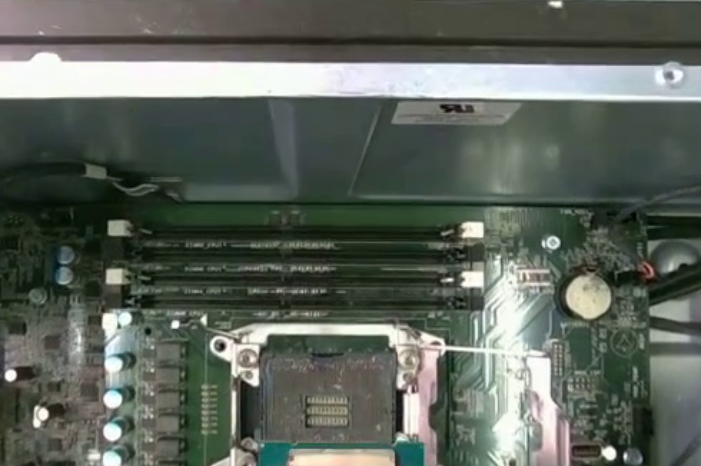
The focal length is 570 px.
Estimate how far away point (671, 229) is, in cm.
26.9
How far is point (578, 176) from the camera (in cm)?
20.7
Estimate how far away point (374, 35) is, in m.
0.103
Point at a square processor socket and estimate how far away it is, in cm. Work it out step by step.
Location: (316, 398)
Edge pixels: (259, 398), (395, 398)
Size in pixels = 395 - 259 = 136 px
Physical size ~ 5.9 cm
Distance = focal length * physical size / size in pixels = 570 * 5.9 / 136 = 24.7 cm
